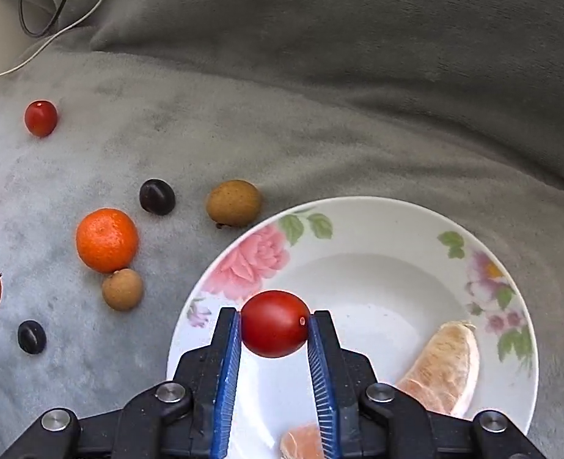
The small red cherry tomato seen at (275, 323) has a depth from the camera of 12.1 cm.
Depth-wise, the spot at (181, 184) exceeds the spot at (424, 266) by 6.2 cm.
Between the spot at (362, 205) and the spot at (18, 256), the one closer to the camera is the spot at (362, 205).
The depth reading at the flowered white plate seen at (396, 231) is 17.7 cm.
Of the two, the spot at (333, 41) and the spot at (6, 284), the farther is the spot at (6, 284).
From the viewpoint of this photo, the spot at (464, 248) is 16.3 cm away.
